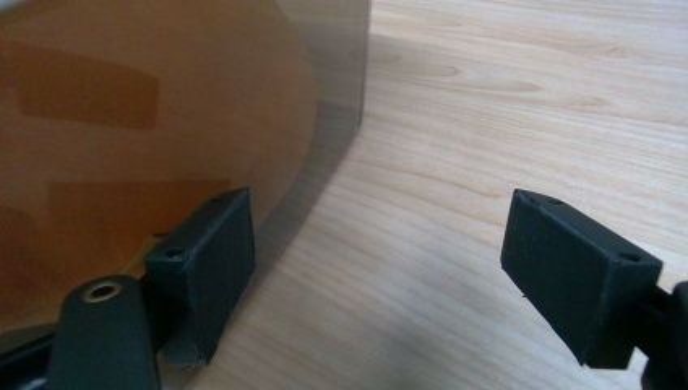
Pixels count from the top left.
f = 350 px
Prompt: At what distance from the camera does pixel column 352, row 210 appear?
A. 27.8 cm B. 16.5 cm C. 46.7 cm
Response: B.

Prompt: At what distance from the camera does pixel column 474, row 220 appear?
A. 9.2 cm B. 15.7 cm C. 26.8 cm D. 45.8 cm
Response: B.

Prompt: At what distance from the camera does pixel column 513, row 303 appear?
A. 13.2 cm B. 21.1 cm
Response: A.

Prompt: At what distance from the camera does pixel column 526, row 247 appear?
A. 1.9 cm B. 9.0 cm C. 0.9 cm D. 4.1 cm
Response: B.

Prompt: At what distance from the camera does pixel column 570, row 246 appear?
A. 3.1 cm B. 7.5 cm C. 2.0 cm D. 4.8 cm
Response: B.

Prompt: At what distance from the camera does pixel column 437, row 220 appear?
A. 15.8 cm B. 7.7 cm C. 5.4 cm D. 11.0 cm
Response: A.

